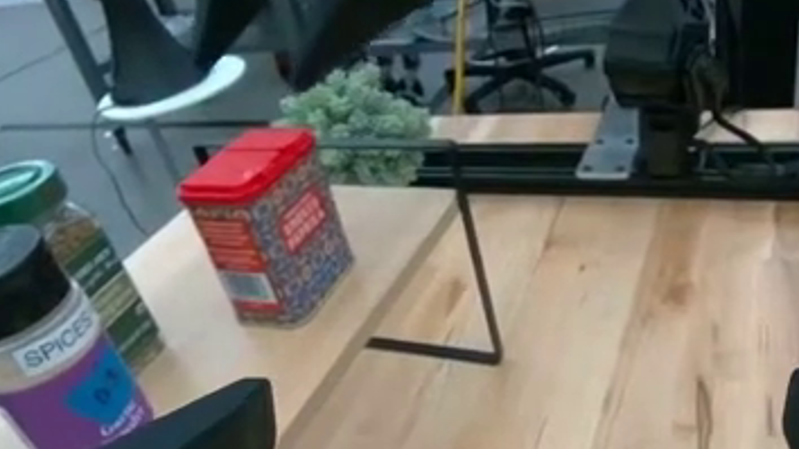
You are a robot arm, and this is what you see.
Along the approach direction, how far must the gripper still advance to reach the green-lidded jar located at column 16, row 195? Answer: 20.2 centimetres.
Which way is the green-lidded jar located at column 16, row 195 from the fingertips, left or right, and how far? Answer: 20.0 centimetres to the left.
